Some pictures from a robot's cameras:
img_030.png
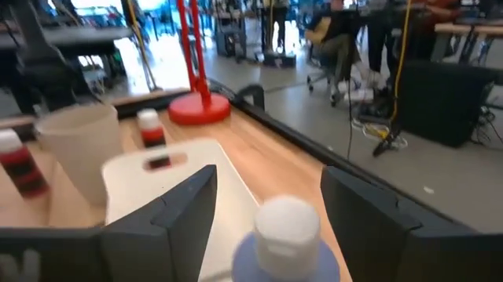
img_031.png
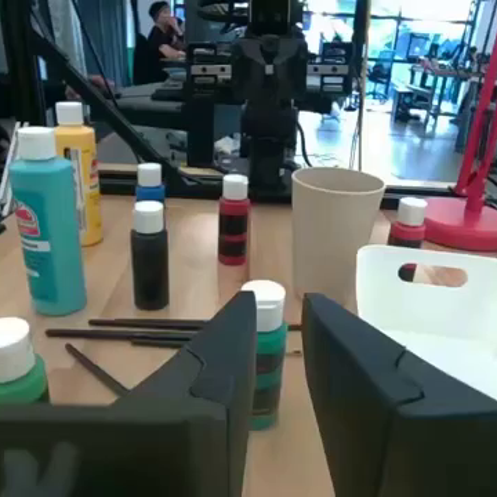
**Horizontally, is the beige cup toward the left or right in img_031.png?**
Right.

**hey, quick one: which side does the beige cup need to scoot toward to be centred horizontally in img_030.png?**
Right.

